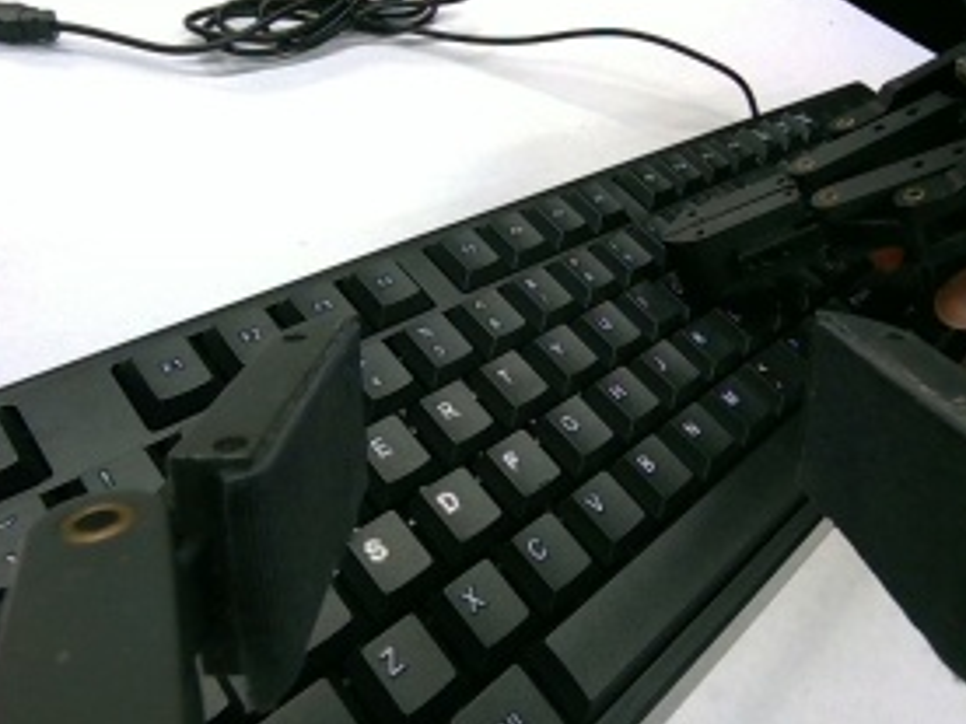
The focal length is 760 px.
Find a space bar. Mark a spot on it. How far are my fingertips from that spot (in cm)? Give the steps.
Where the fingertips would meet: pixel (589, 361), depth ≈ 11.4 cm
Space bar: pixel (603, 641), depth ≈ 15.0 cm
Ahead = object depth − fingertip depth = 15.0 − 11.4 = 3.6 cm
Right of the fingertips ≈ 0.6 cm
Down from the fingertips ≈ 5.8 cm
Distance = √(ahead² + right² + down²) = √(3.6² + 0.6² + 5.8²) = 6.9 cm
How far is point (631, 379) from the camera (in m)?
0.198
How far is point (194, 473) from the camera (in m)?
0.066
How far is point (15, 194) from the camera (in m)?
0.212
